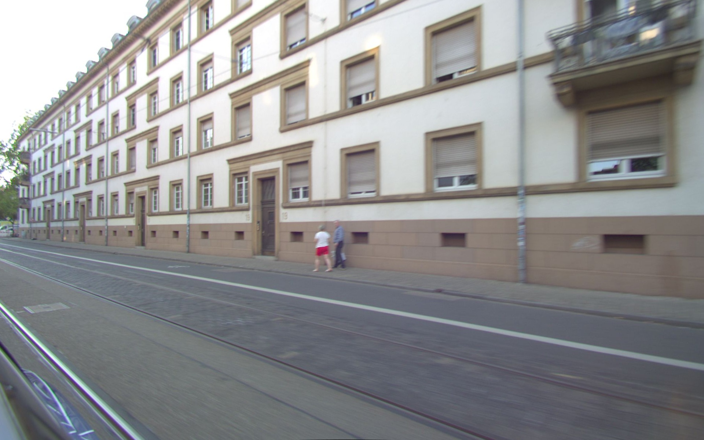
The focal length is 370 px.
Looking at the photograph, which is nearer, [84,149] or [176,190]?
[176,190]

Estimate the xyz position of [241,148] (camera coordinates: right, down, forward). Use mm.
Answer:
(-5127, -3333, 17817)

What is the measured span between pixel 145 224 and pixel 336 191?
58.5 ft

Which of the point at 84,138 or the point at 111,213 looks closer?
the point at 111,213

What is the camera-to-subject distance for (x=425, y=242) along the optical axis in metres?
11.2

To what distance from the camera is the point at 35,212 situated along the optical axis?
51006 mm

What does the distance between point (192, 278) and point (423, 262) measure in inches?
279

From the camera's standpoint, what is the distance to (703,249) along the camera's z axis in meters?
7.24

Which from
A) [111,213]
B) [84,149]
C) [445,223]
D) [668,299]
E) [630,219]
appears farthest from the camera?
[84,149]

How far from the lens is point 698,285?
23.9 ft

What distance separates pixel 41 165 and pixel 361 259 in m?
53.7

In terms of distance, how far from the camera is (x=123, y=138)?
28.3m

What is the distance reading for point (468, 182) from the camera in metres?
10.9

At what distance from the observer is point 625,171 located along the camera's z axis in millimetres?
8234

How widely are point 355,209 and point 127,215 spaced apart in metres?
22.4

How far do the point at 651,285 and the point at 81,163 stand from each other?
1701 inches

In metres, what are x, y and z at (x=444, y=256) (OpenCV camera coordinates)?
(2.90, 1.08, 10.79)

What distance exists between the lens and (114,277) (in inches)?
447

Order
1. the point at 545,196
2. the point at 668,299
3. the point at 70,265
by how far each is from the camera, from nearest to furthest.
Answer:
the point at 668,299, the point at 545,196, the point at 70,265

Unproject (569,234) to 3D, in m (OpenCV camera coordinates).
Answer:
(5.33, 0.36, 8.74)

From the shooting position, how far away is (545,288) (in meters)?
8.68

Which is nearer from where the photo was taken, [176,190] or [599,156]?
[599,156]

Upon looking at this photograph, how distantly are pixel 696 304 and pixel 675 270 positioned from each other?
2.69ft
